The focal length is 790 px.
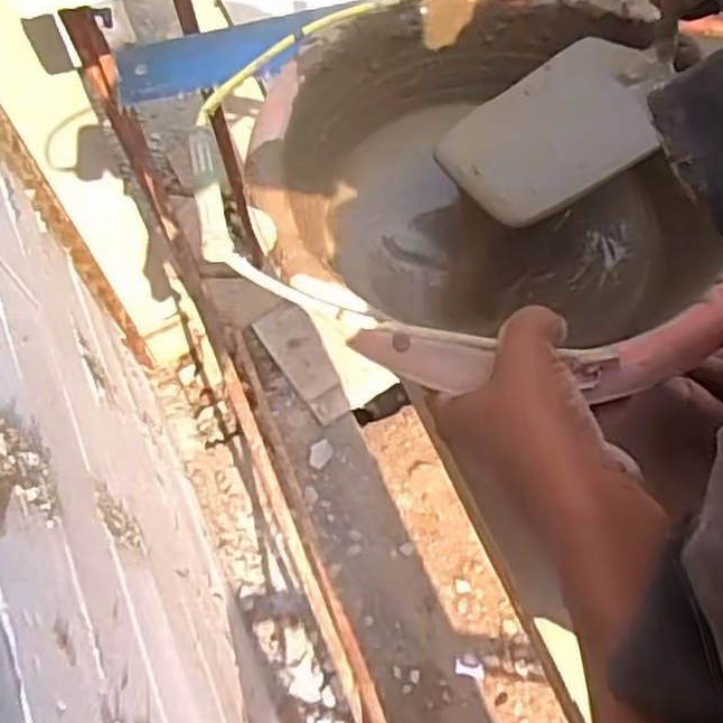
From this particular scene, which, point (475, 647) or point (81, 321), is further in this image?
point (475, 647)

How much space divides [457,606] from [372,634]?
198mm

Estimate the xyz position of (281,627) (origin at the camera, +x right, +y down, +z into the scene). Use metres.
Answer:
(-0.173, 0.541, 1.915)

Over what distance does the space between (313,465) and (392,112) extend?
1589 mm

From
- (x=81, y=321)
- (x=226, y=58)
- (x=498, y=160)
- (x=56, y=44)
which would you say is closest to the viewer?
(x=498, y=160)

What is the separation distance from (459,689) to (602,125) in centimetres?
167.0

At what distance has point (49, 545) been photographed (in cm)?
70.8

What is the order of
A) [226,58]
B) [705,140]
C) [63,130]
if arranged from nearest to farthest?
[705,140] → [226,58] → [63,130]

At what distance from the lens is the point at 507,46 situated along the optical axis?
50.3cm

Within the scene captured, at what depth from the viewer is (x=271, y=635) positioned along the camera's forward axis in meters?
1.90

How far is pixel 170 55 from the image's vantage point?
26.45 inches

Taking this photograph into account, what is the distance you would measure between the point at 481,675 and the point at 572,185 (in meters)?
1.67

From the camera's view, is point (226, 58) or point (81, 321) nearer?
point (226, 58)

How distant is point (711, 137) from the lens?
0.945 ft

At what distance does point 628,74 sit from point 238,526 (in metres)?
1.71

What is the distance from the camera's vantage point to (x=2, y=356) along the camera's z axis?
0.75 meters

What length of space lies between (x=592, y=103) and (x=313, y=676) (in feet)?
5.46

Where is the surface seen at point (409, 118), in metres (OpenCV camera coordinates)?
(0.034, -0.174, 0.533)

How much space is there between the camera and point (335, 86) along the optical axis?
0.48m

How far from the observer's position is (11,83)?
42.44 inches

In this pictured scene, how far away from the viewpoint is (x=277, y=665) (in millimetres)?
1867

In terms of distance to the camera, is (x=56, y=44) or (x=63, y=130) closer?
(x=56, y=44)

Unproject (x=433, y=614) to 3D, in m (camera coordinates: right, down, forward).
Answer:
(0.161, 0.525, 1.942)
